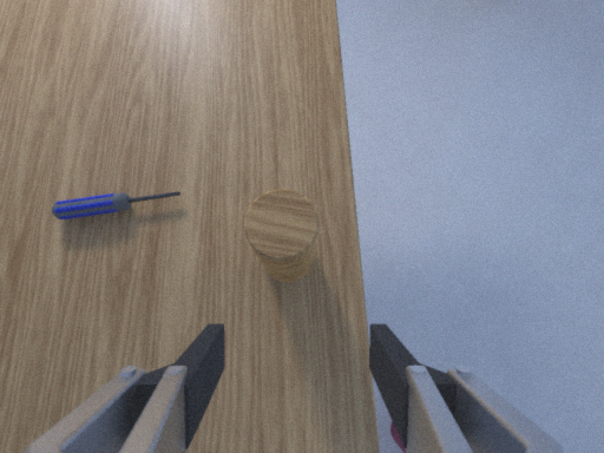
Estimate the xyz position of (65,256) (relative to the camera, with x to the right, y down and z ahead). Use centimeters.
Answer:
(-19.4, 2.5, 26.8)

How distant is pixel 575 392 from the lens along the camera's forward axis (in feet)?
3.36

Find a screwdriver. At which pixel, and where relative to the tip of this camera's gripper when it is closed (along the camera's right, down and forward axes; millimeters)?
(99, 204), offset (-162, -75, 109)

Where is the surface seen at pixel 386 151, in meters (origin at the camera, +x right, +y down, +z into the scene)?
(0.329, -0.292, 1.277)

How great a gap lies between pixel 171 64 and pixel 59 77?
0.11 m

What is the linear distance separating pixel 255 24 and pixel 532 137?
1361 mm

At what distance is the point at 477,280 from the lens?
112.8cm

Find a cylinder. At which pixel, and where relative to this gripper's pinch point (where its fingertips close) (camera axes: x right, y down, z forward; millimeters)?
(283, 232), offset (-8, -53, 25)

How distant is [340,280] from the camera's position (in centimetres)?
26.2

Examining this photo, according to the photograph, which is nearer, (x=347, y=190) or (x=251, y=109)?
(x=347, y=190)

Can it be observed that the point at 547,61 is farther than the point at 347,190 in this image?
Yes

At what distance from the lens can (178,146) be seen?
29.8 cm

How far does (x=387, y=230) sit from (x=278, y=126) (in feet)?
3.10

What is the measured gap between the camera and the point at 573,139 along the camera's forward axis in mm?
1291

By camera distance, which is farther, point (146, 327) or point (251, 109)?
point (251, 109)

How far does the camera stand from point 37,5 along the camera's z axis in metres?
0.35

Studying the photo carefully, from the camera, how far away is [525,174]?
4.091 ft

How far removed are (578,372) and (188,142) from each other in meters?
1.34

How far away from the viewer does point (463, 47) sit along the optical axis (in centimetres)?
142.8
